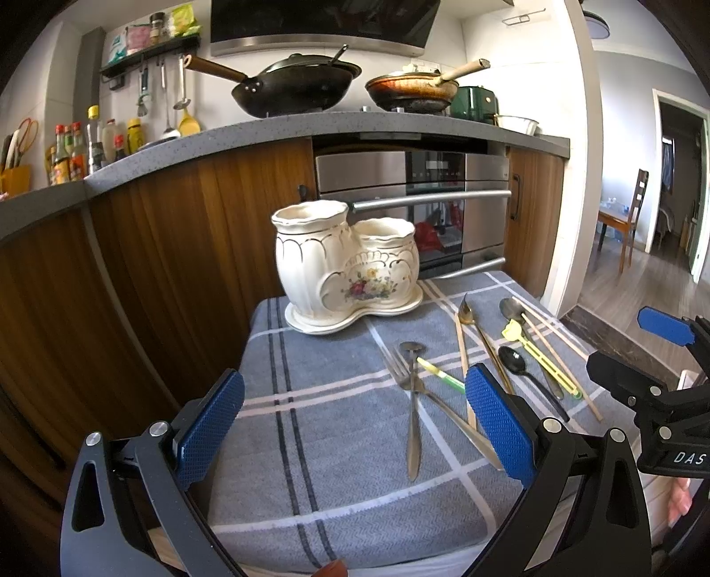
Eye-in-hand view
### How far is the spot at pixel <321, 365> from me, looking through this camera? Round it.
The spot at pixel <321, 365> sits about 30 cm away.

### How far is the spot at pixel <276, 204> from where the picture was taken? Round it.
Its depth is about 48 cm.

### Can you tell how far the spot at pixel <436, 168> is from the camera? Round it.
About 59 cm from the camera.

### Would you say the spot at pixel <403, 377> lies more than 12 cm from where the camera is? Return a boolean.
True

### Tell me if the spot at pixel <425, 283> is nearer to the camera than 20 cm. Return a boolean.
False

